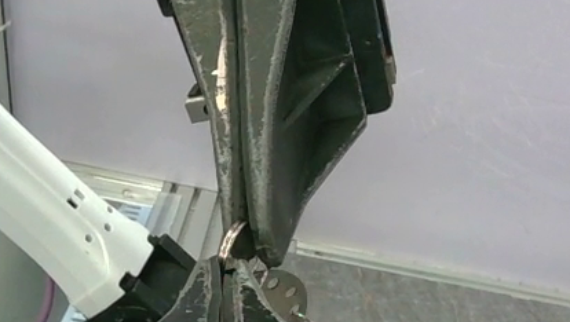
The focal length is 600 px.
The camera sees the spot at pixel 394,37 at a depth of 640 mm.
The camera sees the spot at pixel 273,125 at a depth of 161 mm.
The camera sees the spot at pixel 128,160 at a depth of 739 mm.
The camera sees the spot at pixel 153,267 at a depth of 416 mm.
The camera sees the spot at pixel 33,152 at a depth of 386 mm.
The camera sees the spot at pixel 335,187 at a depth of 745 mm.
